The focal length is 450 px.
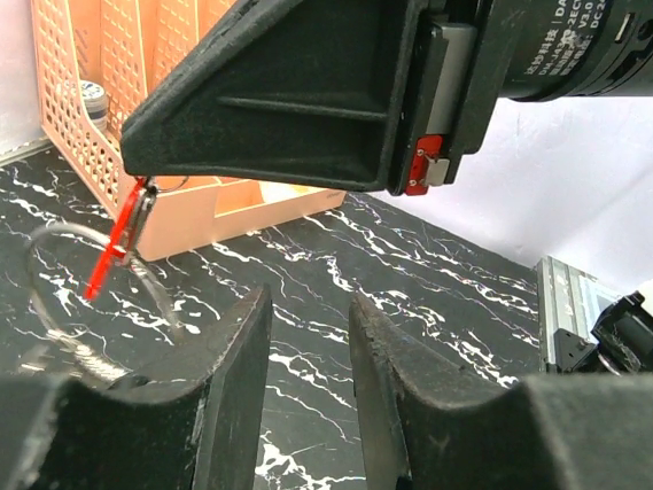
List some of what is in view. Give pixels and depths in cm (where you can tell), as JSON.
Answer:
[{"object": "red-headed key", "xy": [113, 249]}, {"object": "thin wire keyring", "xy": [46, 312]}, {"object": "grey key", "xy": [140, 211], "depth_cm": 14.6}]

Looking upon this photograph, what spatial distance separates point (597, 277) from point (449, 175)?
75.8 centimetres

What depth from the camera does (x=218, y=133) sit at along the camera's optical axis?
0.133m

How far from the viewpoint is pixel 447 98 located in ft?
0.406

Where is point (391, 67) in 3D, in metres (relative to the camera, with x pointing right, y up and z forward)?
(0.018, 0.048, 0.123)

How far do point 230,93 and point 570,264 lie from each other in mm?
780

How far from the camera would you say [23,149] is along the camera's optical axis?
577 millimetres

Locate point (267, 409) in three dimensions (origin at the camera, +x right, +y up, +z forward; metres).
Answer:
(-0.052, -0.146, 0.398)

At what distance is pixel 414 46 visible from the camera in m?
0.119

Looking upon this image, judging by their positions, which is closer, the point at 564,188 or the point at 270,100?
the point at 270,100

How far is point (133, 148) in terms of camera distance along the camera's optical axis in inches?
5.13

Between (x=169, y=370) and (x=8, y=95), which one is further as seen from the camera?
(x=8, y=95)

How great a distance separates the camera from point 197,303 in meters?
0.467

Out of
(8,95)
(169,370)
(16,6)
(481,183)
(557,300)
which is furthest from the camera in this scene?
(481,183)

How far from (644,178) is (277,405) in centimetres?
62.1

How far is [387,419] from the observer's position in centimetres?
7.1

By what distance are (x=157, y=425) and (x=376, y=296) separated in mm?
527

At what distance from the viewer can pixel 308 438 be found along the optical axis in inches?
15.23
